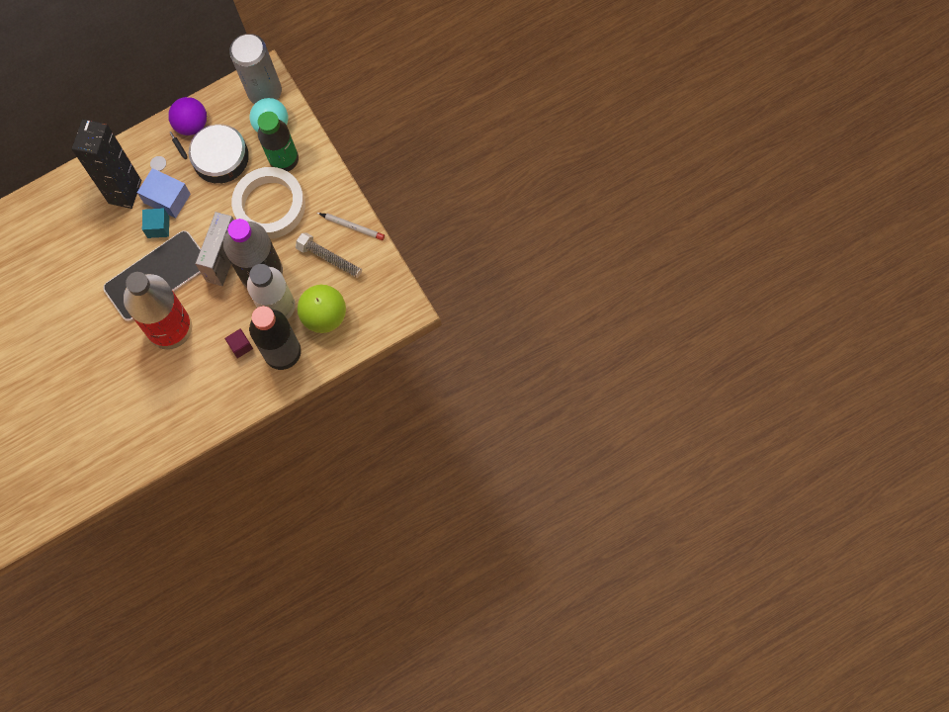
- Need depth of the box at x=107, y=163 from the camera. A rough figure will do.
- about 2.4 m
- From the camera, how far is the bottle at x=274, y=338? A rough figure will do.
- about 2.4 m
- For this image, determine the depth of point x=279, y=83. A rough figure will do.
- about 2.6 m
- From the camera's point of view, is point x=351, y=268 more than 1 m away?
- yes
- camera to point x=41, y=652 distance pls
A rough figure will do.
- about 3.1 m
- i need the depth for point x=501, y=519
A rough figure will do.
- about 3.1 m
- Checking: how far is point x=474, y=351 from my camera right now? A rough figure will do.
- about 3.2 m
